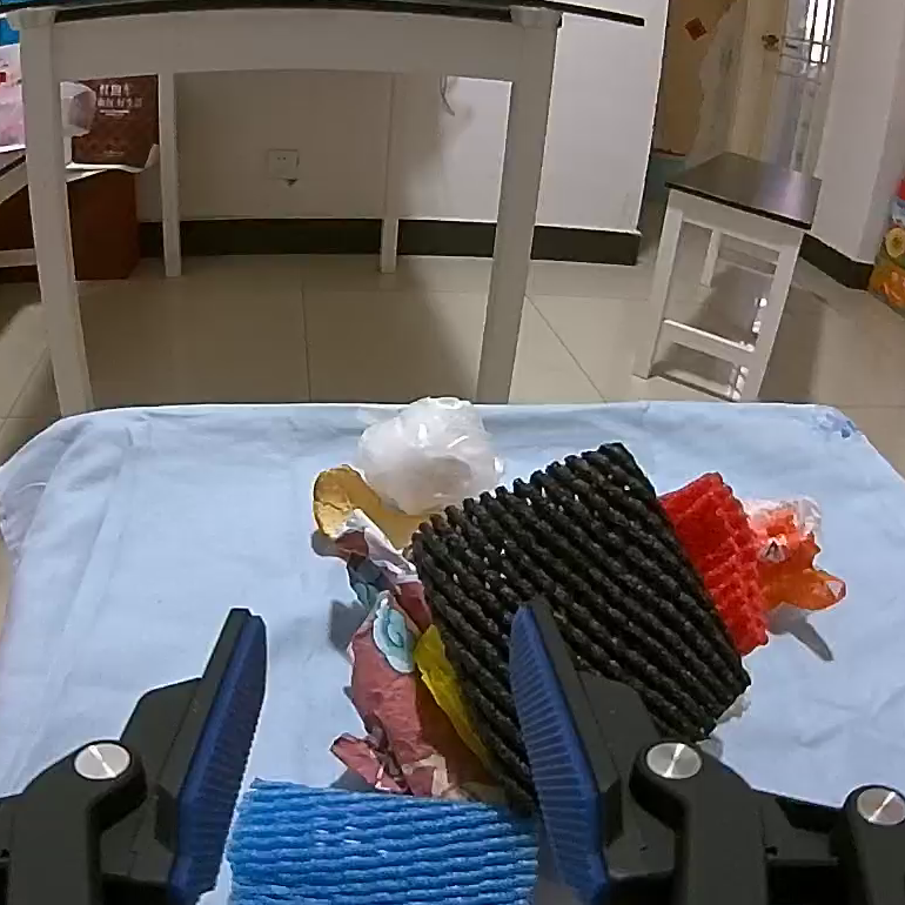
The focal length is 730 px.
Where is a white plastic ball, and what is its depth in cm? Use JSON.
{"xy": [433, 453], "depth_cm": 31.9}
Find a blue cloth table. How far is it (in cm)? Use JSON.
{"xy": [174, 488], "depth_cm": 35.1}
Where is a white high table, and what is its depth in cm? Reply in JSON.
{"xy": [292, 53], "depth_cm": 74.1}
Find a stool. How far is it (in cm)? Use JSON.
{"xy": [745, 187], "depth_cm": 140.9}
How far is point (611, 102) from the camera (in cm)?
193.3
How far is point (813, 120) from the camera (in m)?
2.52
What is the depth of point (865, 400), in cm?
159.6
